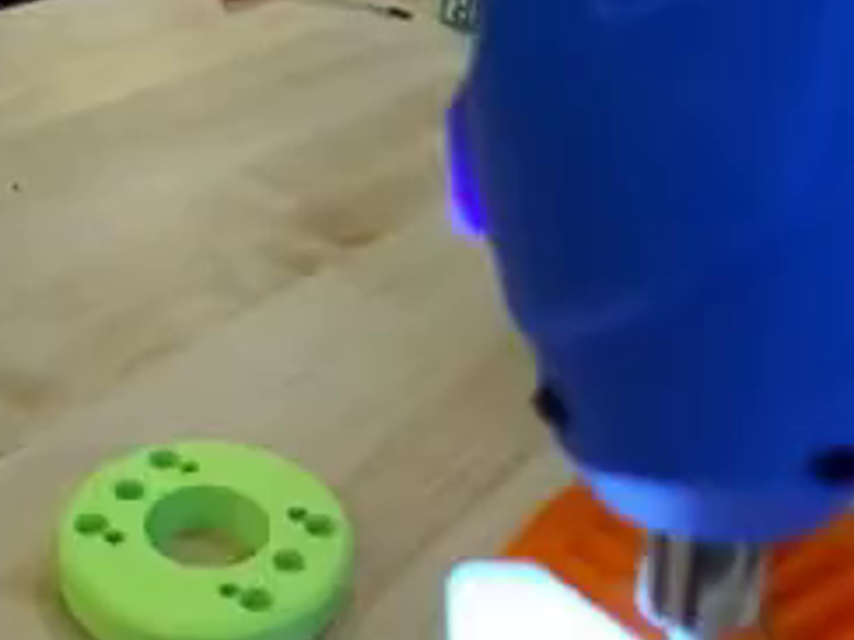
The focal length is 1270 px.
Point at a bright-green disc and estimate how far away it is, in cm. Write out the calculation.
Pixel: (204, 547)
Edges: (57, 557), (351, 557)
Size in pixels = 351 - 57 = 294 px
Actual size ≈ 8.6 cm
Distance = focal length * actual size / size in pixels = 1270 * 8.6 / 294 = 37.1 cm
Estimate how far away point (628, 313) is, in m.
0.095
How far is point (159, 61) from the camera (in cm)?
72.1
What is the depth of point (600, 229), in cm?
9.3
